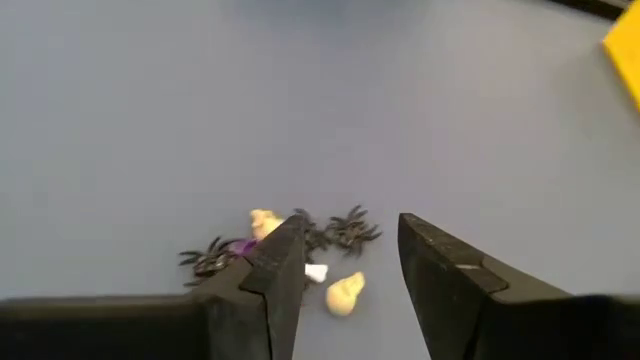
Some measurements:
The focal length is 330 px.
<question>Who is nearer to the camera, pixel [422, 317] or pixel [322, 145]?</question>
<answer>pixel [422, 317]</answer>
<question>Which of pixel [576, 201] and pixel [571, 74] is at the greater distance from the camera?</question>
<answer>pixel [571, 74]</answer>
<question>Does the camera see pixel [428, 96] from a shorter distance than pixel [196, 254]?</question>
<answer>no</answer>
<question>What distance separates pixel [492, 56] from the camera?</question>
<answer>322 millimeters</answer>
